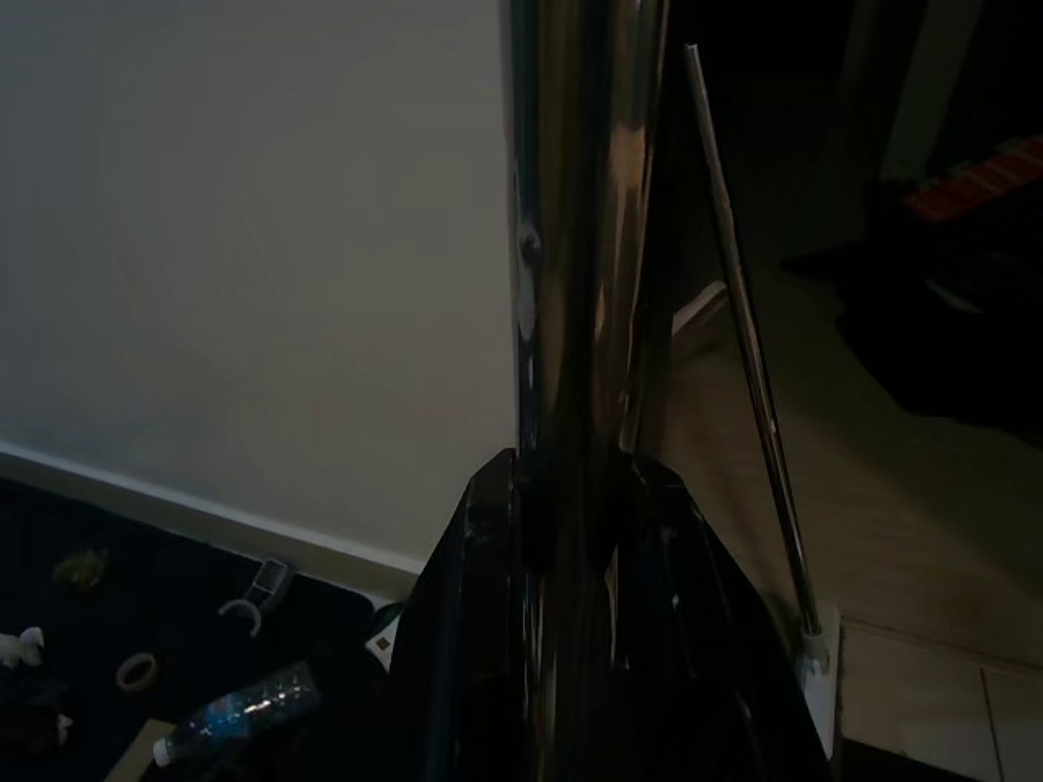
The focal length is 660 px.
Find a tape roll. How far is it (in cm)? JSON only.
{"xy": [142, 660], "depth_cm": 82.9}
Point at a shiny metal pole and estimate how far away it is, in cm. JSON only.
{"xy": [761, 398], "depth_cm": 60.9}
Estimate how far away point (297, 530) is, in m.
0.889
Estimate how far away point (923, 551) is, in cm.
92.4
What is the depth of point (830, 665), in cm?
74.4
